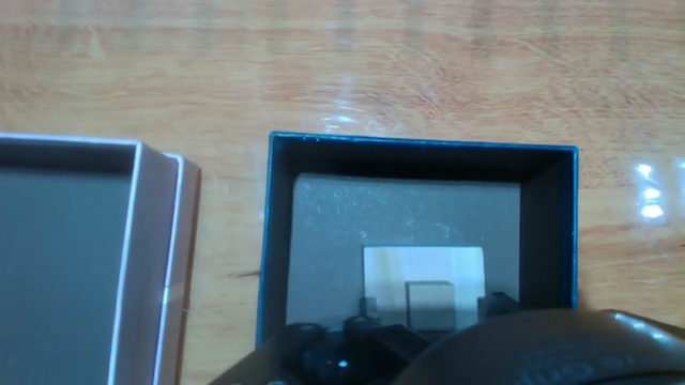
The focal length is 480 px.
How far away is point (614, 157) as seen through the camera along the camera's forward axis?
1.016 ft

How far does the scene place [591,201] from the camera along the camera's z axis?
1.006ft

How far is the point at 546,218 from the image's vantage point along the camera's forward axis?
0.851ft

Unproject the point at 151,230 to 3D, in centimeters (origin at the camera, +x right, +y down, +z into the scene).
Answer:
(-10.0, 1.8, 24.6)

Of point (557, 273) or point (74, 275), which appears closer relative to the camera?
point (557, 273)

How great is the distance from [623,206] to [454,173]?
111 millimetres

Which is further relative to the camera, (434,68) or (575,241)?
(434,68)

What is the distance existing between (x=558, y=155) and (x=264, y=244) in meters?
0.149

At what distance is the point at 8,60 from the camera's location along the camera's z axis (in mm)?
317

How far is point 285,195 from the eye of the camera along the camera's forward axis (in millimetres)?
276

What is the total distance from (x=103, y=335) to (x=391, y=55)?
0.815 feet

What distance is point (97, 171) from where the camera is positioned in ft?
0.980

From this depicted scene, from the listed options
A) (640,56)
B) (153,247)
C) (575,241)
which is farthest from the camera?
(640,56)

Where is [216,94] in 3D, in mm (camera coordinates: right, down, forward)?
(-86, -65, 314)

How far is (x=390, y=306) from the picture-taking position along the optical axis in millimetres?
230

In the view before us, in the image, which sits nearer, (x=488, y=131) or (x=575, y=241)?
(x=575, y=241)

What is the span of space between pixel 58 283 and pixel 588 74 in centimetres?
35.7

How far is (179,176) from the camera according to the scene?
275mm

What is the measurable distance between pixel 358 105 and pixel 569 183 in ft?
0.455

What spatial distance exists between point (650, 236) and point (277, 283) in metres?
0.232

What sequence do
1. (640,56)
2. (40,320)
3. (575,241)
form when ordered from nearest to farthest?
(575,241) < (40,320) < (640,56)

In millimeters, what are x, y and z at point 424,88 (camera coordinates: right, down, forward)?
(49, -69, 315)

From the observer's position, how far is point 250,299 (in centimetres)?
29.9
